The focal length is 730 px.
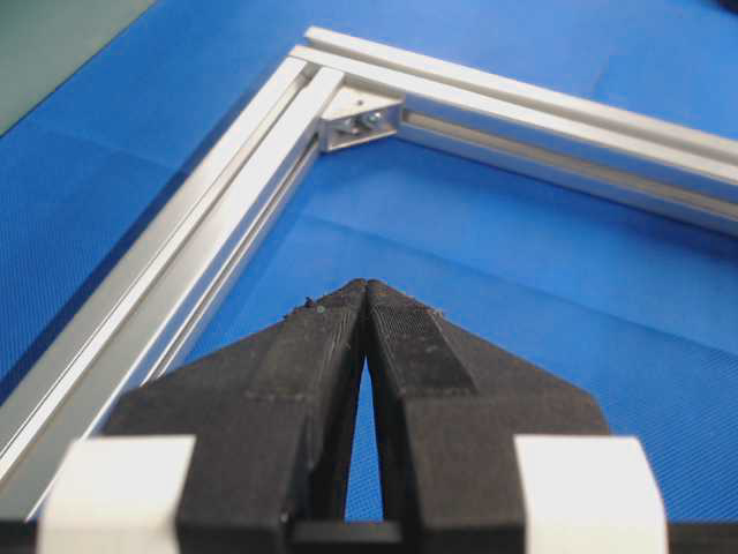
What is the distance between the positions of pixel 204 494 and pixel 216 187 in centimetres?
24.2

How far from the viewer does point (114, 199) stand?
30.5 cm

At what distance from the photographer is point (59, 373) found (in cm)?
23.3

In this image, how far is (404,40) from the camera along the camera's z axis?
0.394m

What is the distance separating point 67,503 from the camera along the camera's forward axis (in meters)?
0.061

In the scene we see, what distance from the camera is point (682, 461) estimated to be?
234mm

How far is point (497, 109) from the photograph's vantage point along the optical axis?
323 millimetres

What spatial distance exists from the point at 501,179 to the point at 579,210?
1.43 inches

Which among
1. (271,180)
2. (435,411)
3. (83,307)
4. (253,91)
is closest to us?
(435,411)

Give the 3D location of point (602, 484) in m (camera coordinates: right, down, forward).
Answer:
(0.021, 0.018, 0.063)

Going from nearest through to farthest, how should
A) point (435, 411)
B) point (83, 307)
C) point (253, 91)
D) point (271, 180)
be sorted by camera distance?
point (435, 411) < point (83, 307) < point (271, 180) < point (253, 91)

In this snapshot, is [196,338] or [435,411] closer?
[435,411]

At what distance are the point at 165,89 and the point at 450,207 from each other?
0.153 metres

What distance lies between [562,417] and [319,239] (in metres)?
0.228

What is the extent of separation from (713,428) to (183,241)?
197mm

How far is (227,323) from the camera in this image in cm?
26.5

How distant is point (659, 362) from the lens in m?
0.260

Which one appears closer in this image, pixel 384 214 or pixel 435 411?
pixel 435 411

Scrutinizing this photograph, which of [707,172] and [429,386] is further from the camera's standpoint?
[707,172]

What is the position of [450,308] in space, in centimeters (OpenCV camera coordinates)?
(3.5, 1.3, 27.3)

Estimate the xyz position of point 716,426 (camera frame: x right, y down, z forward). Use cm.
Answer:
(12.0, 5.1, 24.4)

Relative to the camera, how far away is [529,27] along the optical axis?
1.348 feet

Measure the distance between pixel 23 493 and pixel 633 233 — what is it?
0.244 meters
